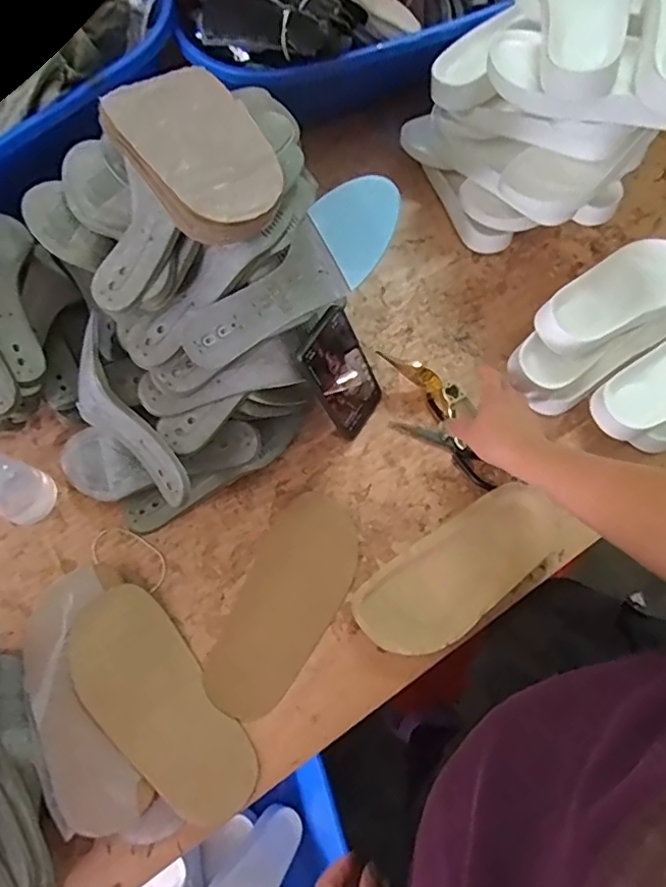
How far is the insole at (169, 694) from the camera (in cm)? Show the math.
Opposite edges: (87, 606), (230, 819)
Real size parallel to the image plane: about 26.1 cm
Apparent size = sqrt((230 - 87)^2 + (819 - 606)^2) = 257 px
Focal length: about 570 px
Distance from the camera = focal length * real size / apparent size = 570 * 26.1 / 257 = 57.9 cm
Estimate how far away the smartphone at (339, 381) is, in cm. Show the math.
Opposite edges: (315, 325), (362, 429)
Real size parallel to the image plane: about 12.9 cm
Apparent size = sqrt((362 - 315)^2 + (429 - 325)^2) = 114 px
Distance from the camera = focal length * real size / apparent size = 570 * 12.9 / 114 = 64.5 cm
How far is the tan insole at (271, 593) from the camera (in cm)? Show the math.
Opposite edges: (336, 501), (229, 717)
Real size parallel to the image plane: about 26.7 cm
Apparent size = sqrt((336 - 229)^2 + (717 - 501)^2) = 241 px
Distance from the camera = focal length * real size / apparent size = 570 * 26.7 / 241 = 63.1 cm
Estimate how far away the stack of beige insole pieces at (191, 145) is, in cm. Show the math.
Opposite edges: (136, 82), (253, 237)
Real size parallel to the image plane: about 16.7 cm
Apparent size = sqrt((253 - 136)^2 + (237 - 82)^2) = 194 px
Distance from the camera = focal length * real size / apparent size = 570 * 16.7 / 194 = 49.1 cm
